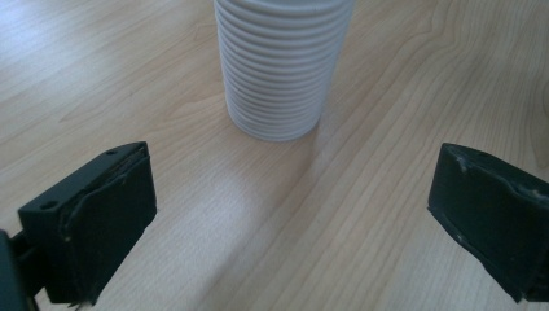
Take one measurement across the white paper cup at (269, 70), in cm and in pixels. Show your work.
Physical size ≈ 6.4 cm
Endpoints: (223, 70), (332, 70)
Size in the image = 332 - 223 = 109 px
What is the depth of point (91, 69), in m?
0.23
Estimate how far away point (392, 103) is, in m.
0.23
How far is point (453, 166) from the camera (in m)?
0.08
